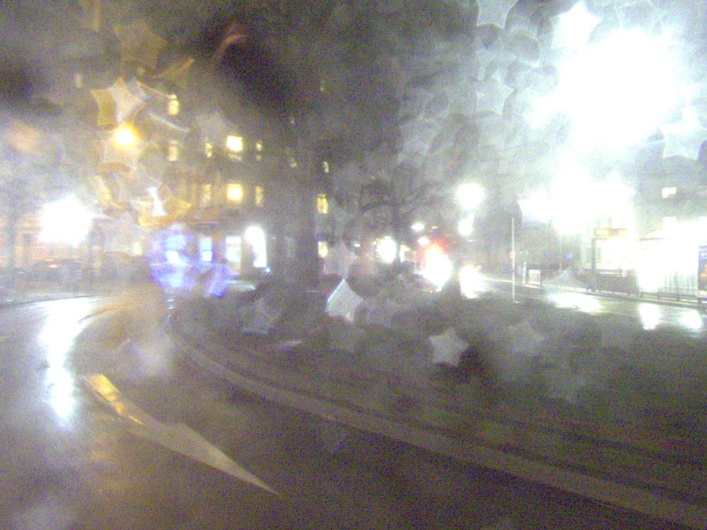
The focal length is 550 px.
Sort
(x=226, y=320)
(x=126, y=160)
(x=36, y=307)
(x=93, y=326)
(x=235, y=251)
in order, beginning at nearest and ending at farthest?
(x=226, y=320), (x=93, y=326), (x=36, y=307), (x=126, y=160), (x=235, y=251)

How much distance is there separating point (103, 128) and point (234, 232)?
15147 millimetres

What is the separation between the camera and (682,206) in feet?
171

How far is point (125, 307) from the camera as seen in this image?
18.2m

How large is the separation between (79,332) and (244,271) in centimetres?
3054

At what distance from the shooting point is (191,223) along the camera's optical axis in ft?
141

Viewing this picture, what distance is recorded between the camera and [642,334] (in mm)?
4798

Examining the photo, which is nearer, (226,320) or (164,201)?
(226,320)

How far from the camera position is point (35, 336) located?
11.1 metres

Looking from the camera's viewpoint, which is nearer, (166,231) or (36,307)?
(36,307)

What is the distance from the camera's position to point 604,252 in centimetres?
5992

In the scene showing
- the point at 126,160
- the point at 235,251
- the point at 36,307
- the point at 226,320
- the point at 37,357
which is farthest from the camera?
the point at 235,251

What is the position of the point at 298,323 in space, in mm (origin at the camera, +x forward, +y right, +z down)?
(9623, -958, 981)

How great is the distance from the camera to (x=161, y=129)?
44103mm

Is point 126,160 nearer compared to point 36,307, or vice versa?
point 36,307

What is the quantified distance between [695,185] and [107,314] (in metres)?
54.7

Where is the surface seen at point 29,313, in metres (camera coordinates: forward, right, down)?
(16.20, -9.27, 1.33)

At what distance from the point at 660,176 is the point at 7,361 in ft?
189

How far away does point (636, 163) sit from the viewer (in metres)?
55.9

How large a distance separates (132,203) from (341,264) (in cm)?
2576

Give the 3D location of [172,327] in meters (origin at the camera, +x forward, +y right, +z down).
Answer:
(12.37, -4.00, 1.33)

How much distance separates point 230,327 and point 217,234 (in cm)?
3406

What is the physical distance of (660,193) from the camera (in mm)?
52921
